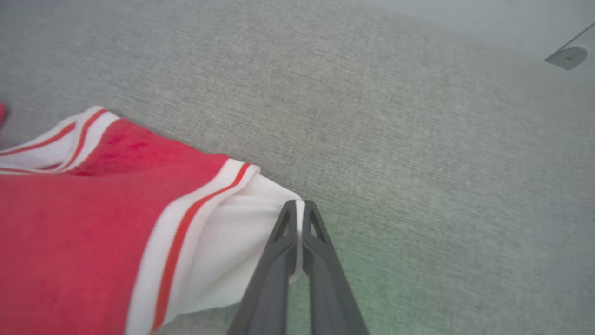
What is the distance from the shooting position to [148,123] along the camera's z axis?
0.424 ft

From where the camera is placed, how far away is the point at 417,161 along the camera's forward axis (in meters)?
0.14

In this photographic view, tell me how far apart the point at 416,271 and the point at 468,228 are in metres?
0.04

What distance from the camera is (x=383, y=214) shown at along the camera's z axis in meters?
0.12

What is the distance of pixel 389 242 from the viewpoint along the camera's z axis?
120 mm

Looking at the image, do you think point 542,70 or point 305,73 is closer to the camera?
point 305,73

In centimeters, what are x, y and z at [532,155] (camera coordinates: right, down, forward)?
(15.6, -0.7, 14.7)

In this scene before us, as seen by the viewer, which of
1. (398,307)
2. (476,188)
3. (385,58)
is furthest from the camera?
(385,58)

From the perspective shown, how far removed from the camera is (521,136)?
15.1cm

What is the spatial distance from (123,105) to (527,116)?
268 mm

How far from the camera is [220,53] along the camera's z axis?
0.493 feet

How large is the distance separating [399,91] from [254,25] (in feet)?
0.37

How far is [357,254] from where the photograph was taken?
0.12m

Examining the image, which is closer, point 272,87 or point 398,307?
point 398,307

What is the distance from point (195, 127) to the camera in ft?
0.43

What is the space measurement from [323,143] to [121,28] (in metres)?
0.16

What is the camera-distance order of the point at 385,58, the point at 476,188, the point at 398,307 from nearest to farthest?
the point at 398,307 → the point at 476,188 → the point at 385,58

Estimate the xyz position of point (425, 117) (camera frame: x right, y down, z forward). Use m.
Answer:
(0.083, -0.032, 0.147)

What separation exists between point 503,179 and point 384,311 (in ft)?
0.35

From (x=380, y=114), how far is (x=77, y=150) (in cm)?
16.6

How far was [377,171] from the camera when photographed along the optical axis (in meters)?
0.13

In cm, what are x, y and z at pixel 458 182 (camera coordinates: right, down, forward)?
(9.5, 0.9, 13.4)

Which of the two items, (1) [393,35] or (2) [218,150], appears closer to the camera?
(2) [218,150]
